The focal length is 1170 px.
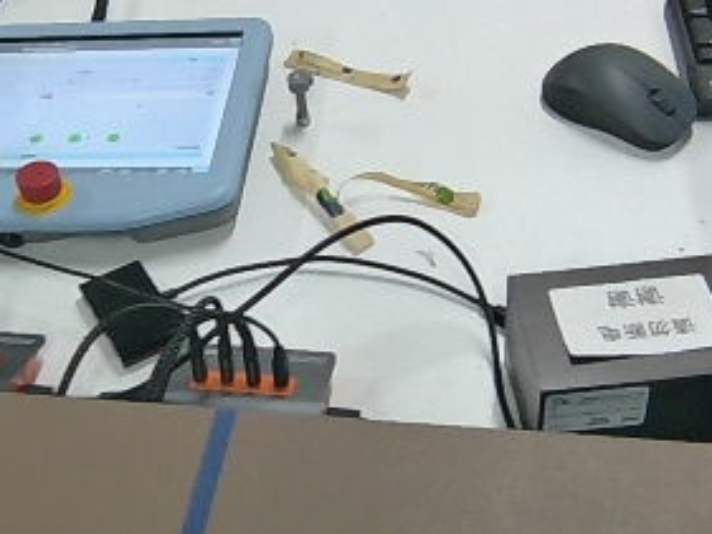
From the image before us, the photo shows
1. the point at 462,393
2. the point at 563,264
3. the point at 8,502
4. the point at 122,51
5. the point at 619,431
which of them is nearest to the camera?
the point at 8,502

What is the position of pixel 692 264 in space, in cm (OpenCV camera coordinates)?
(17.4, -0.2, 62.0)

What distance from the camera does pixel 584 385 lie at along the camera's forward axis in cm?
56.8

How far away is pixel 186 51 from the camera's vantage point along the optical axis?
0.85 metres

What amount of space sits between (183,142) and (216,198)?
6.5cm

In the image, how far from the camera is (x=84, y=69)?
2.783ft

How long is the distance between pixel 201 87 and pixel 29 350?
9.74 inches

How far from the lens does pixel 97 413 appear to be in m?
0.53

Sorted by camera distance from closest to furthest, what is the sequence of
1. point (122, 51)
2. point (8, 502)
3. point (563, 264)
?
point (8, 502) < point (563, 264) < point (122, 51)

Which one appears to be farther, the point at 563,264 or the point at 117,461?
the point at 563,264

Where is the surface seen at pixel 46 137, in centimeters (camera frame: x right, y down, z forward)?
(-21.3, -8.9, 79.2)

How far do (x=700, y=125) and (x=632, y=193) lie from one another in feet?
0.29

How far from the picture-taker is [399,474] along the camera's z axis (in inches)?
19.43

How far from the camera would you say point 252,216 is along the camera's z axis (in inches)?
30.09

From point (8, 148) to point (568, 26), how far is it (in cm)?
42.5

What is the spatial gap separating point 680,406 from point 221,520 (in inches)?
9.36

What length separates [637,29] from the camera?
0.89 m

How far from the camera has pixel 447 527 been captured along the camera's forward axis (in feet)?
1.55

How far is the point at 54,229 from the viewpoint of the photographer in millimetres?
727

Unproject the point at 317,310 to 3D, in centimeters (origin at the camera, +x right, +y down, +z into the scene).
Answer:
(-2.3, 2.6, 70.5)

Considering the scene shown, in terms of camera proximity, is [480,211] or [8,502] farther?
[480,211]

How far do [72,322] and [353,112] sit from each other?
0.26 m

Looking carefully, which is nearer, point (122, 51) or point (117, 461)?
point (117, 461)
